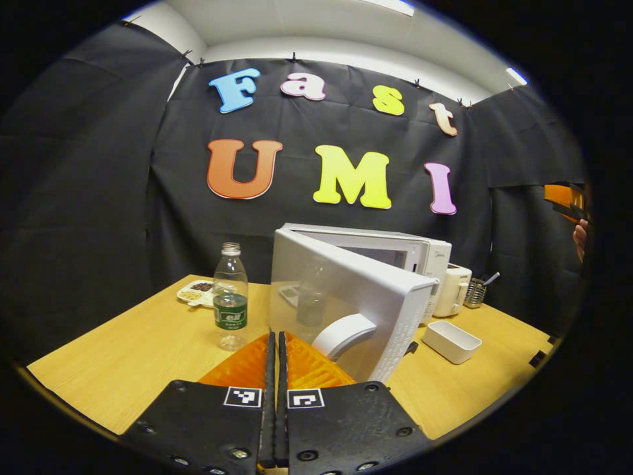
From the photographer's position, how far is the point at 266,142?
76.7 cm

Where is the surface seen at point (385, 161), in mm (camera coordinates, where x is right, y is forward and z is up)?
(319, 860, 380)

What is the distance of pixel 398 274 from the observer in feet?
0.451

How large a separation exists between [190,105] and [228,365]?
3.528 feet

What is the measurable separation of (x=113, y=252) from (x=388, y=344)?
825mm

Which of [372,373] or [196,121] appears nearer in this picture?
[372,373]

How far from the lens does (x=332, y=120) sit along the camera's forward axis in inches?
32.40

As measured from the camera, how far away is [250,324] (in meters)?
0.405

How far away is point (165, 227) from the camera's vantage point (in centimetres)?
67.0

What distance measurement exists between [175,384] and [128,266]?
0.802 meters

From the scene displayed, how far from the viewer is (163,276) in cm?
68.7

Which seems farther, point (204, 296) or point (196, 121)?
point (196, 121)

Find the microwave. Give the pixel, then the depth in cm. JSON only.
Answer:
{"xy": [395, 259], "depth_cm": 47.0}

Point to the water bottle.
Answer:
(231, 304)

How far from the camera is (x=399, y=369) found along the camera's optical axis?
0.957 feet

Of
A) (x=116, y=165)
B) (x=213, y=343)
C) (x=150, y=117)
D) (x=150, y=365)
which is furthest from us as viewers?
(x=150, y=117)

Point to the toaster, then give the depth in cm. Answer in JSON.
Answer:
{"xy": [452, 289], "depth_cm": 48.1}

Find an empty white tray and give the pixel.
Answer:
(452,340)

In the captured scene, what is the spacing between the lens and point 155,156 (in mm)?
620

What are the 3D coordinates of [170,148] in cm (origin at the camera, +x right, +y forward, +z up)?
(-58.3, 64.1, 43.0)

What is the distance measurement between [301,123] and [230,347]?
0.939 metres
